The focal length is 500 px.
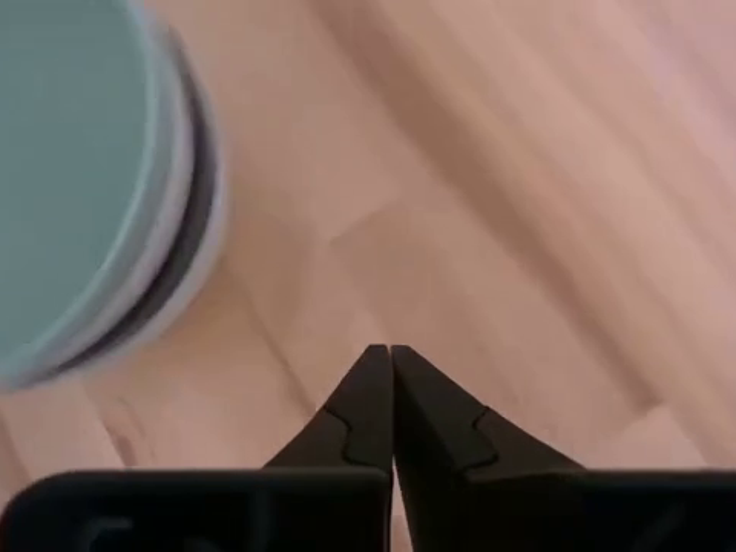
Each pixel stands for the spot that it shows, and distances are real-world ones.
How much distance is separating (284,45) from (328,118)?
4.9 cm

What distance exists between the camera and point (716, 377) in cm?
23.7

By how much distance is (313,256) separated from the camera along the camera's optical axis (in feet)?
0.811

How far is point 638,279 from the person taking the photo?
0.244 metres

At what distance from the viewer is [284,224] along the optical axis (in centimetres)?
25.0

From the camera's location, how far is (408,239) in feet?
0.813

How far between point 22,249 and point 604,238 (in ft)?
0.795

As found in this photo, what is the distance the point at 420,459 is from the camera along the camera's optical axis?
7.7 centimetres

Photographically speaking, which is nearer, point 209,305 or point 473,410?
point 473,410

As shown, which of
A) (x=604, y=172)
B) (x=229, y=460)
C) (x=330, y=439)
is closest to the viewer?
(x=330, y=439)

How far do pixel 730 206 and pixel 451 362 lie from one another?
0.158m

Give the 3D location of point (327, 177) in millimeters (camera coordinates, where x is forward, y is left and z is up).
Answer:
(253, 21, 50)

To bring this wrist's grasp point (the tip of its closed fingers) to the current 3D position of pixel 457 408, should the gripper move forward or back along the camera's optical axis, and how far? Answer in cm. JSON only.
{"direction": "back", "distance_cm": 3.4}

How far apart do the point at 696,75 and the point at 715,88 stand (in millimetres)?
11

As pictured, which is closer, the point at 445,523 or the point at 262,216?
the point at 445,523

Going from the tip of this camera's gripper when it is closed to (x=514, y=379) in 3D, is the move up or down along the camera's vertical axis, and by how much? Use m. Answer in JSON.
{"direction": "down", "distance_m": 0.030}

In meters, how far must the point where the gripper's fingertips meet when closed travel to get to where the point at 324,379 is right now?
0.135

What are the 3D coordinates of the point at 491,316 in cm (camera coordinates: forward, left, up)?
(24.2, -5.9, -2.0)

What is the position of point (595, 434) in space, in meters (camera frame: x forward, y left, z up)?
(0.234, -0.106, -0.074)

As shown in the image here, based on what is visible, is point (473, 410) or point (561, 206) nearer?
point (473, 410)

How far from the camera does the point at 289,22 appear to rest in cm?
26.7

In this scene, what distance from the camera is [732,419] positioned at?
23.5 cm

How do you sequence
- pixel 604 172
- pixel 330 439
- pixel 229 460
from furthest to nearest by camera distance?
1. pixel 604 172
2. pixel 229 460
3. pixel 330 439

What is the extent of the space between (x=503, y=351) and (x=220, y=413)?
13.9cm

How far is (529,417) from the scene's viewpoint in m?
0.235

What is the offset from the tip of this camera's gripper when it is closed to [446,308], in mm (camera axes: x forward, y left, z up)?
(133, -32, 3)
